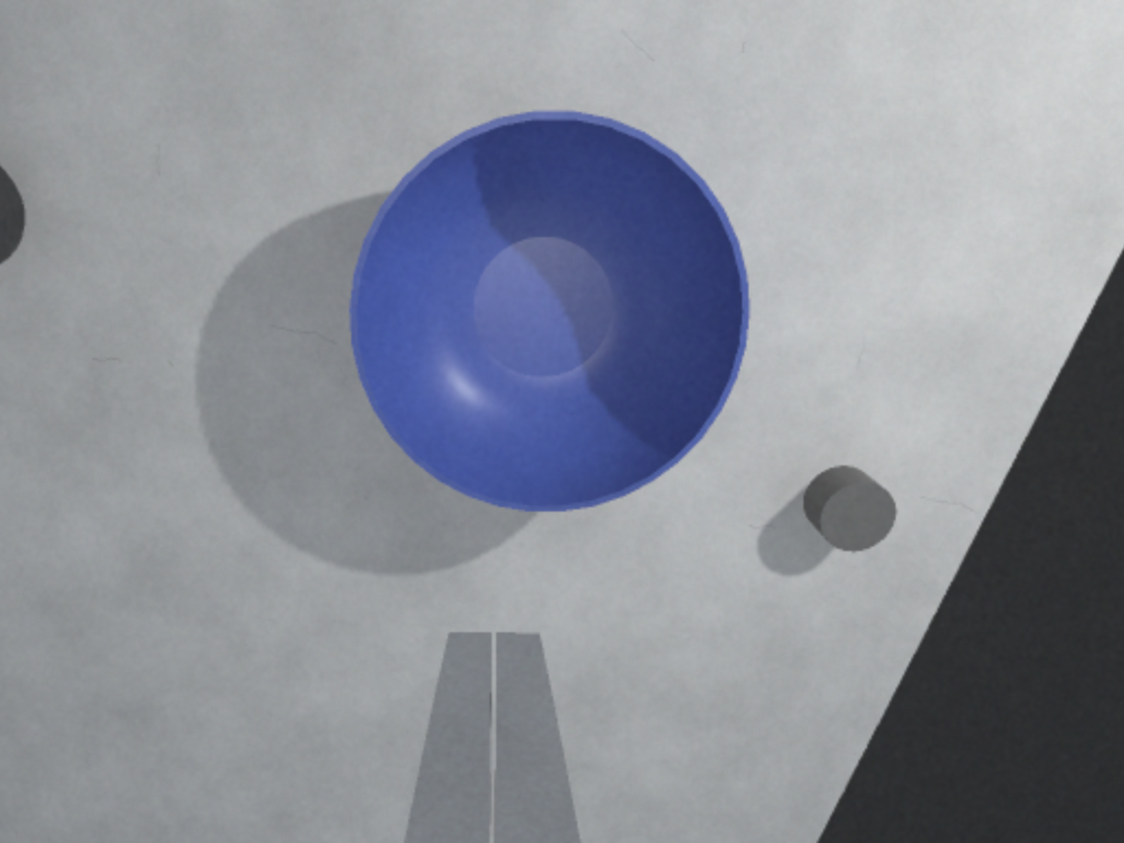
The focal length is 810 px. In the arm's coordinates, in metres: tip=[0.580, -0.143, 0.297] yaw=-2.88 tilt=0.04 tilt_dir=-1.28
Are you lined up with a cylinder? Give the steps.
Cylinder: at (848, 508)
Going straight down, the gripper lands at: (497, 340)
Error right in the picture ≈ 0.176 m
Error up in the picture ≈ -0.078 m
Picture right, in the arm's axes = (cos(yaw), sin(yaw)) = (cos(-2.88), sin(-2.88)) = (-0.966, -0.259)
Picture up, in the arm's axes = (-sin(yaw), cos(yaw)) = (0.259, -0.966)
Move = error right × picture right + error up × picture up = 0.176 × (-0.966, -0.259) + (-0.078) × (0.259, -0.966) = (-0.190, 0.030) m
Target = tip + move = (0.580, -0.143) + (-0.190, 0.030) = (0.390, -0.113) m
Distance to move = √((-0.190)² + 0.030²) = 0.192 m
Lined up (within 0.02 m)? 0.192 ≥ 0.02, so no
